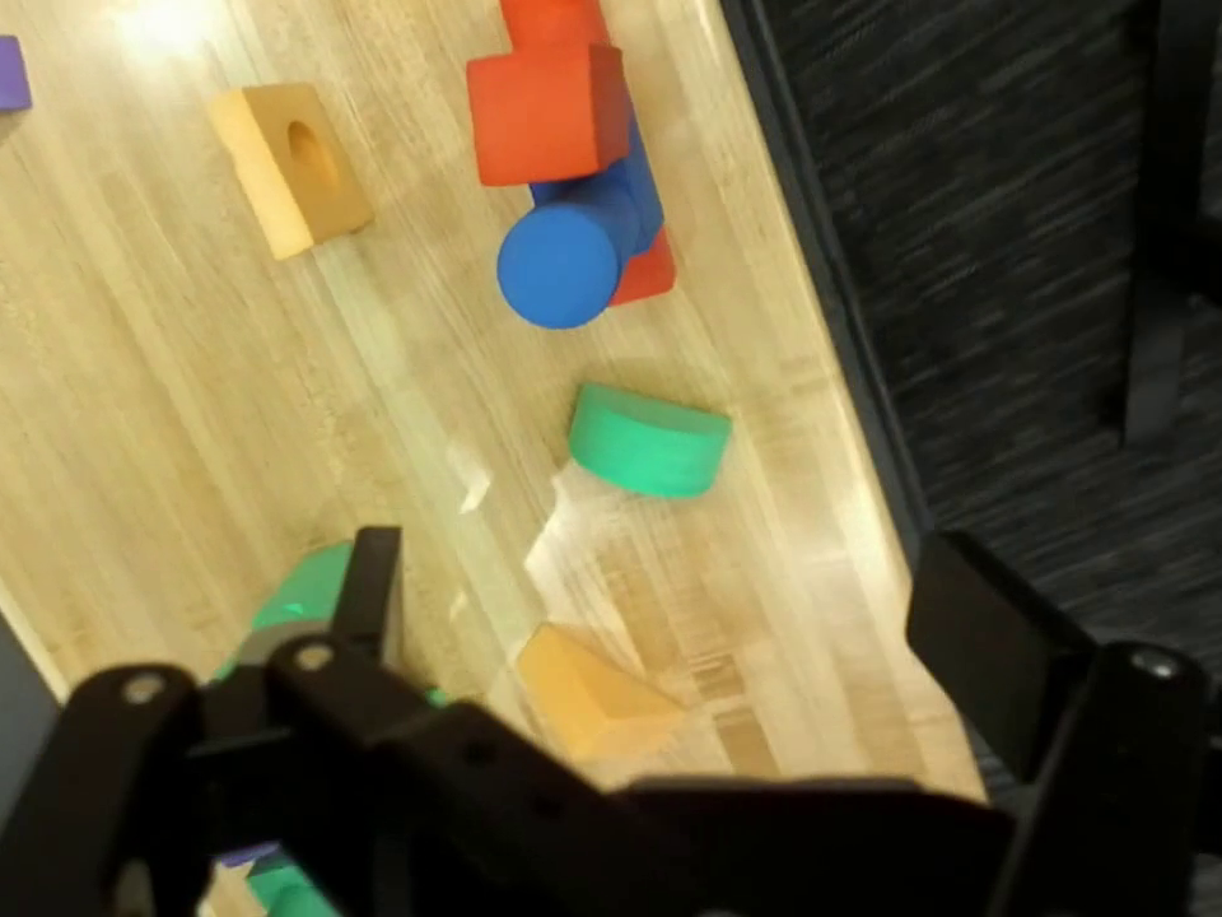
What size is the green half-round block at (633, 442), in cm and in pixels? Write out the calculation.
Real span ≈ 7.8 cm
Endpoints: (571, 426), (718, 464)
Apparent span = √((718 − 571)² + (464 − 426)²) = 152 px
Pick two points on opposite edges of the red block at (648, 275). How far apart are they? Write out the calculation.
Real span ≈ 3.4 cm
Endpoints: (617, 305), (671, 254)
Apparent span = √((671 − 617)² + (305 − 254)²) = 74 px
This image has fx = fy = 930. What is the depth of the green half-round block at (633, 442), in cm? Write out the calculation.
Depth = focal length × real span / apparent span = 930 × 7.8 / 152 = 47.7 cm
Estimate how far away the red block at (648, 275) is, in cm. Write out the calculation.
Depth = focal length × real span / apparent span = 930 × 3.4 / 74 = 42.7 cm
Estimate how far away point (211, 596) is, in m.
0.63
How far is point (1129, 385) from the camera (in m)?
1.30
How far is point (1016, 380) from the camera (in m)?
1.40
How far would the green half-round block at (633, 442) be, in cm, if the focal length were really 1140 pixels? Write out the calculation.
Depth = focal length × real span / apparent span = 1140 × 7.8 / 152 = 58.5 cm
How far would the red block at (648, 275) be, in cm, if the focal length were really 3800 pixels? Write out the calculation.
Depth = focal length × real span / apparent span = 3800 × 3.4 / 74 = 174.6 cm
